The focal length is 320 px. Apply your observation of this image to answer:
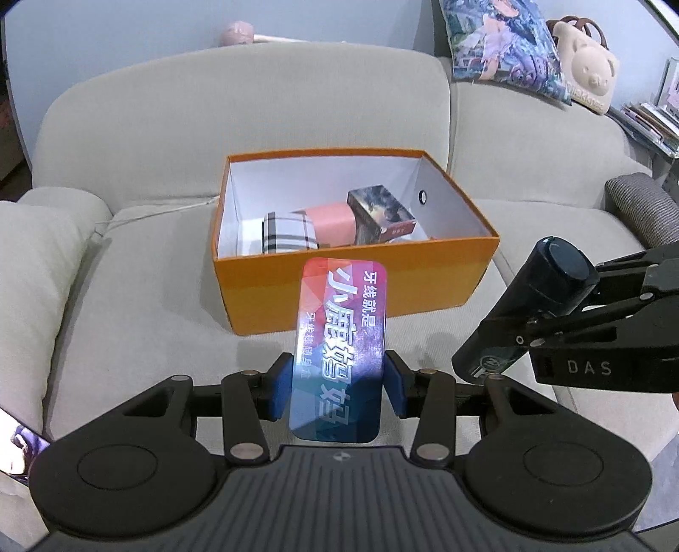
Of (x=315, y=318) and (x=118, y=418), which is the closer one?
(x=118, y=418)

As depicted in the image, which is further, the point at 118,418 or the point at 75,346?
the point at 75,346

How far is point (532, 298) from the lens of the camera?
0.167 metres

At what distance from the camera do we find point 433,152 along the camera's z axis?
58.2 centimetres

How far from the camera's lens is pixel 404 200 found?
0.484 meters

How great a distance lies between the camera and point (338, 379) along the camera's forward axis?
0.137 meters

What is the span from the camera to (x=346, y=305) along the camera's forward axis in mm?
150

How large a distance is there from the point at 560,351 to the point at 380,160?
362 mm

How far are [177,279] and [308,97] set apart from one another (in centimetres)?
37.7

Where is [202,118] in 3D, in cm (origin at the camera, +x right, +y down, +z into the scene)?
(-24.7, -29.1, 45.3)

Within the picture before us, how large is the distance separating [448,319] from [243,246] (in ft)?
0.933

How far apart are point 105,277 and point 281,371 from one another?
1.301 feet

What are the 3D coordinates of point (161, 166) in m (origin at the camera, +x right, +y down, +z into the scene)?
(-0.329, -0.215, 0.470)

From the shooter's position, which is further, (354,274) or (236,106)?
(236,106)

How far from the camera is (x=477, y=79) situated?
521mm

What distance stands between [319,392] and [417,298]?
9.24 inches

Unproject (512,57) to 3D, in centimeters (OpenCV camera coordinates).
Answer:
(36.3, -49.5, 47.7)

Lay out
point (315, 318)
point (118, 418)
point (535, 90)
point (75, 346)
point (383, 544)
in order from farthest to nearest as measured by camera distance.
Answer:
point (535, 90) → point (75, 346) → point (315, 318) → point (118, 418) → point (383, 544)

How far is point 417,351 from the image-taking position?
0.332m

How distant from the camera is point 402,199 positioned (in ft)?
1.584

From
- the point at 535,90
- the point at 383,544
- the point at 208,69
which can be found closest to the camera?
the point at 383,544

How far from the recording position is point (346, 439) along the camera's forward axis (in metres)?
0.131

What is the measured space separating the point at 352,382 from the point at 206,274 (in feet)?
1.005
